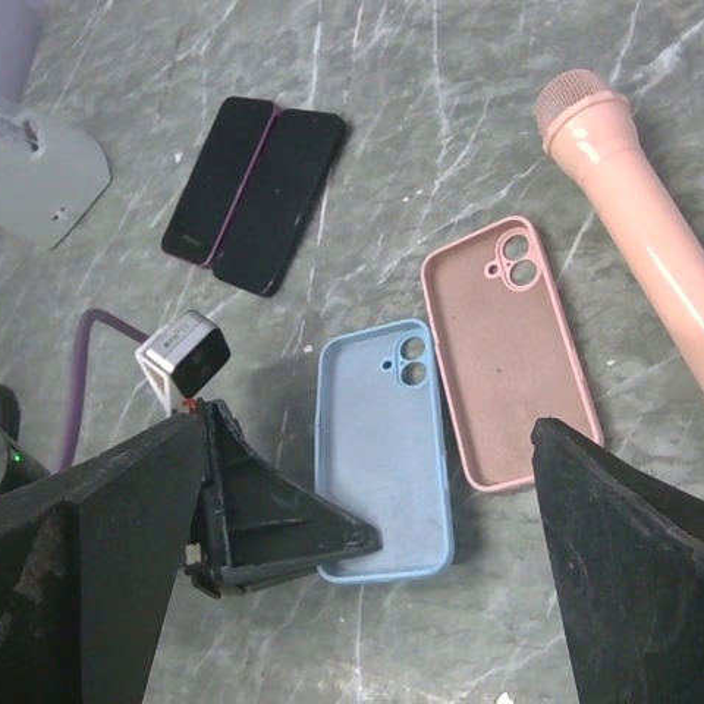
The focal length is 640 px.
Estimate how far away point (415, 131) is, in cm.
44.4
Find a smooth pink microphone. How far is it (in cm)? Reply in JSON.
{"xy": [590, 140], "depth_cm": 32.8}
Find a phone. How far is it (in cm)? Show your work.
Pixel: (201, 216)
Opposite edges: (183, 259), (253, 98)
Size in the image = √((253 - 183)² + (259 - 98)²) = 176 px
Actual size ≈ 14.5 cm
Depth = focal length · actual size / size in the image = 640 · 14.5 / 176 = 52.7 cm
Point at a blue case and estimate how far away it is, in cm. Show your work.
Pixel: (379, 409)
Opposite edges: (377, 327), (386, 581)
Size in the image = √((386 - 377)² + (581 - 327)²) = 254 px
Actual size ≈ 15.4 cm
Depth = focal length · actual size / size in the image = 640 · 15.4 / 254 = 38.8 cm
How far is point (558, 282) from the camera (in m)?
0.362
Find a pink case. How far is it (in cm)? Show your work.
Pixel: (508, 360)
Opposite edges: (442, 375), (569, 335)
Size in the image = √((569 - 442)² + (375 - 335)²) = 133 px
Actual size ≈ 7.6 cm
Depth = focal length · actual size / size in the image = 640 · 7.6 / 133 = 36.6 cm
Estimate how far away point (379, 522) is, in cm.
37.3
